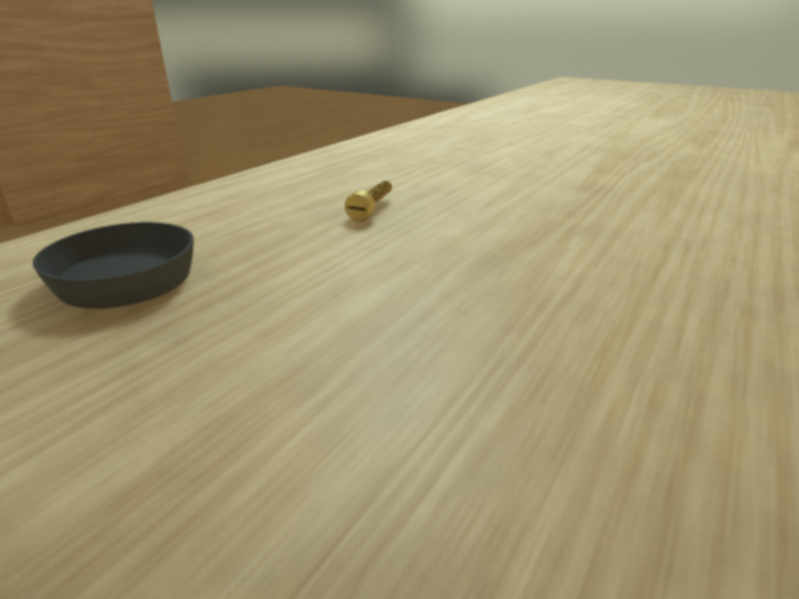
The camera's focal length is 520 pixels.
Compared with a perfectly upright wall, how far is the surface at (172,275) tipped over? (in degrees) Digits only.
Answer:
17
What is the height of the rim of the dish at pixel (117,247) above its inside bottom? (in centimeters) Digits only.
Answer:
1.7
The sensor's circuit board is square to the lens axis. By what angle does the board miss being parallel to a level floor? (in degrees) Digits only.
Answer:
61
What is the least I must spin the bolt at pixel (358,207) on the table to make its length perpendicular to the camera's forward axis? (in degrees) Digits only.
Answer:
69
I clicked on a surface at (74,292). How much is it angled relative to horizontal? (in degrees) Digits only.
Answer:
74
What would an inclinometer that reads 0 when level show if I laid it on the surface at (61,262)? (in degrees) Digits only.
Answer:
71
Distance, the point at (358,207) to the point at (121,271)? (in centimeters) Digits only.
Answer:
17.6
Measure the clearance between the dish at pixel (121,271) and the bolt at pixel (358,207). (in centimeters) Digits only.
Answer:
12.2
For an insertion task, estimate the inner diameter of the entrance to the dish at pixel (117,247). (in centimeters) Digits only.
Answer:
8.4
